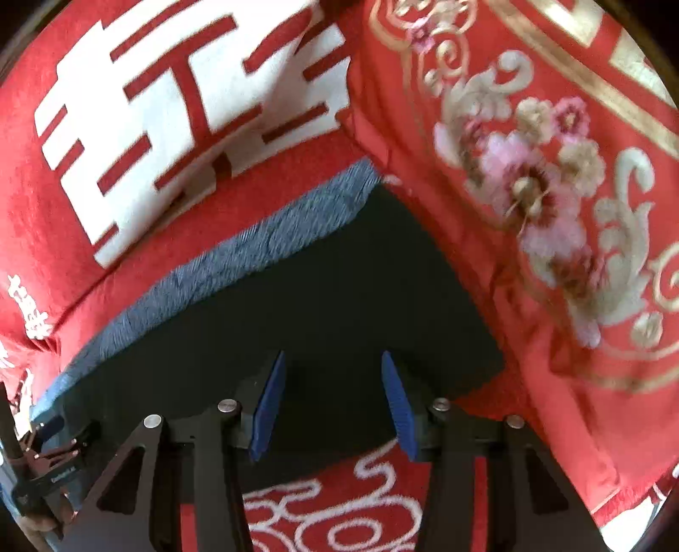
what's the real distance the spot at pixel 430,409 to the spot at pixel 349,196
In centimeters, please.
around 14 cm
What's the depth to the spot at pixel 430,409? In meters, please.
around 0.07 m
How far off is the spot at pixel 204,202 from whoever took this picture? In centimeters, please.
around 23 cm
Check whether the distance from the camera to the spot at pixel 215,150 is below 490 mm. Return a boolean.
true
